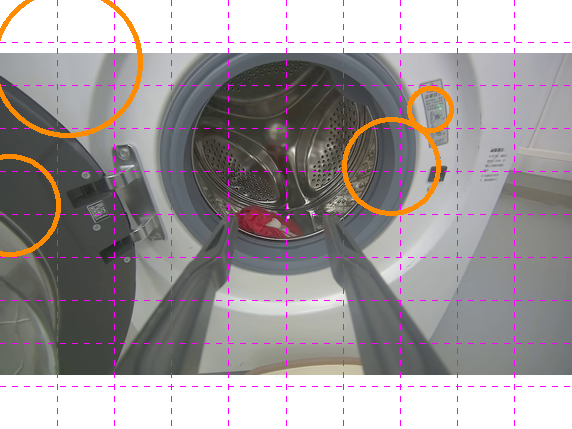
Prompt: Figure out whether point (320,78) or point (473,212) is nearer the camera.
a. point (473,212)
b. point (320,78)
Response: a

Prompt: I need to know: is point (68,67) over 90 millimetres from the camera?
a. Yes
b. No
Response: a

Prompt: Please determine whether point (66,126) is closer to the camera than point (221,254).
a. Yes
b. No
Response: b

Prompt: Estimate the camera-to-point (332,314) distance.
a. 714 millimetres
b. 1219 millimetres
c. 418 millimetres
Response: c

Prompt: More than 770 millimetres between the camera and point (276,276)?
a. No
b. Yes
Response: a

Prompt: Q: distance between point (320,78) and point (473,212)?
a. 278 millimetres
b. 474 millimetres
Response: b

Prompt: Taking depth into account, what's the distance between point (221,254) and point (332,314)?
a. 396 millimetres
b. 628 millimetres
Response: a

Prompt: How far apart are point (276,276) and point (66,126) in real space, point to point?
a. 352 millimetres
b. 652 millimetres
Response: a

